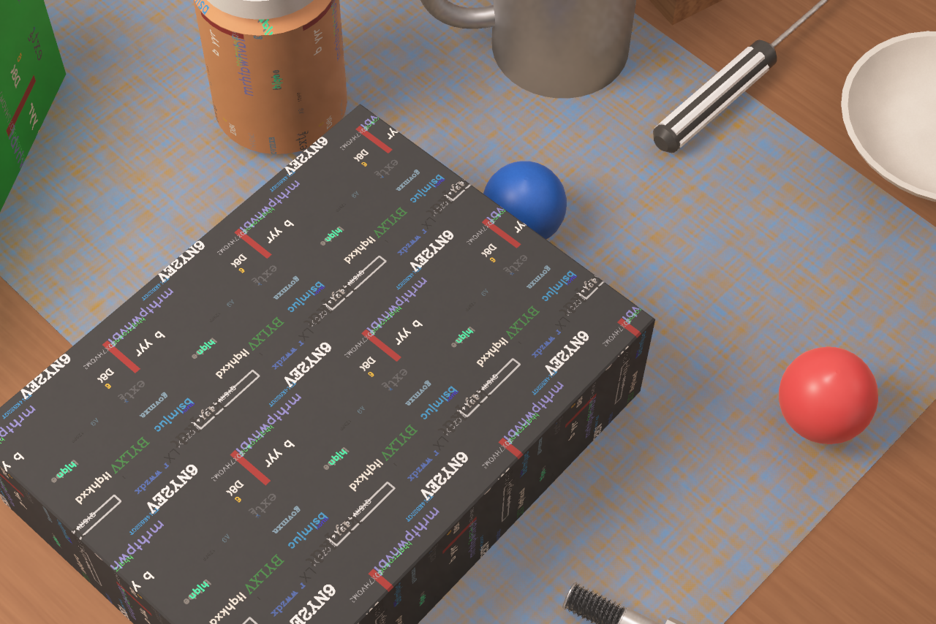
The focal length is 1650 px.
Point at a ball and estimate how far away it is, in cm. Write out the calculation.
Position in the image: (529, 195)
Opposite edges: (499, 169), (564, 216)
Apparent span = √((564 - 499)² + (216 - 169)²) = 80 px
Physical span ≈ 3.4 cm
Distance from the camera = focal length × physical span / apparent span = 1650 × 3.4 / 80 = 70.1 cm
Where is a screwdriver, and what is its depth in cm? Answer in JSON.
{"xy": [722, 90], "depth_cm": 76.4}
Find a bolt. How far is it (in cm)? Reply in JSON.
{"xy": [603, 609], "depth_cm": 63.2}
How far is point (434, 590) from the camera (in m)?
0.63
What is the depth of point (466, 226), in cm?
66.8
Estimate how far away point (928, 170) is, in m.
0.76
